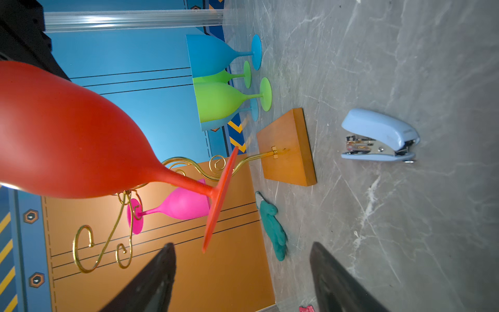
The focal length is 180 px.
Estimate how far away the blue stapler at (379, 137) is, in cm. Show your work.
Actual span ≈ 3.8 cm
Opposite edges: (379, 160), (381, 114)
Span in the image = √((381 − 379)² + (160 − 114)²) = 46 px
Distance from the camera = focal length × actual span ÷ span in the image = 180 × 3.8 ÷ 46 = 14.9 cm
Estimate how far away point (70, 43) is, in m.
0.690
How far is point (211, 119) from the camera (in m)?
0.392
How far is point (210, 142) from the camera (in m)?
0.753
